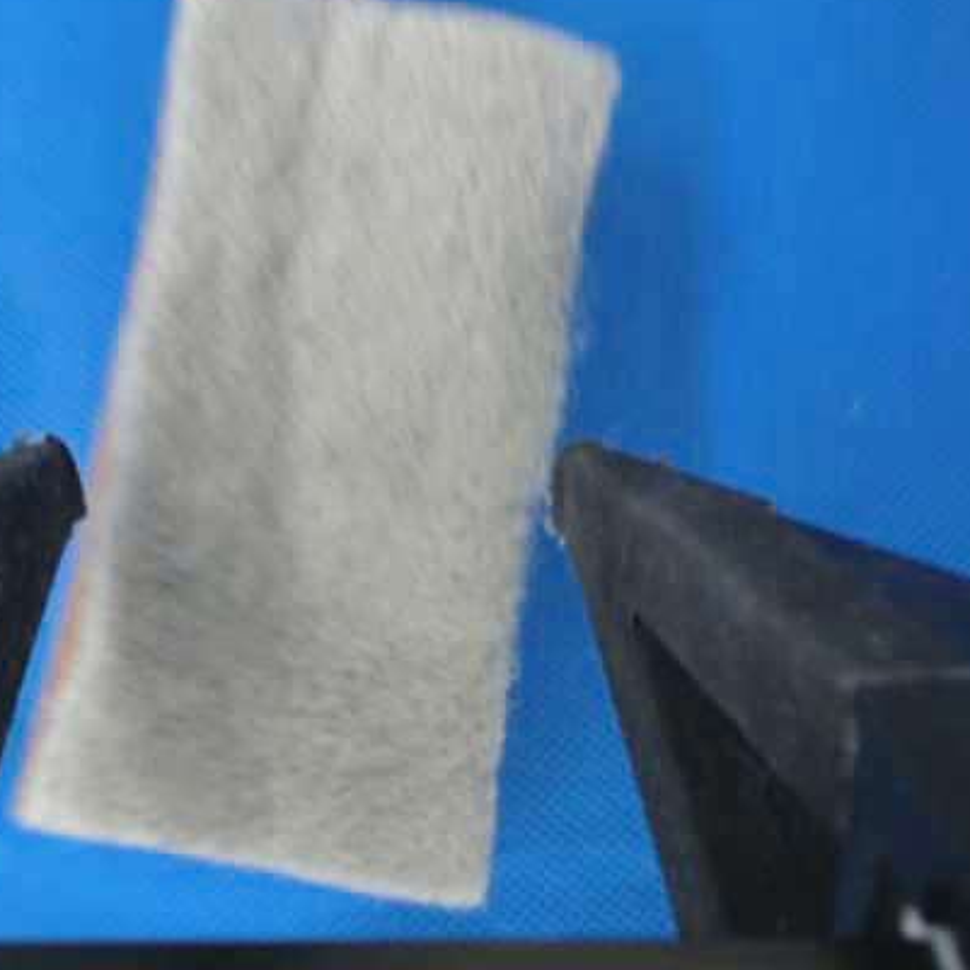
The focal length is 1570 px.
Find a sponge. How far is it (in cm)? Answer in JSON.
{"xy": [327, 436], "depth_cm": 19.2}
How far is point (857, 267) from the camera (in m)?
0.225
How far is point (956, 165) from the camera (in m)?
0.228
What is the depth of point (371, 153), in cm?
19.7
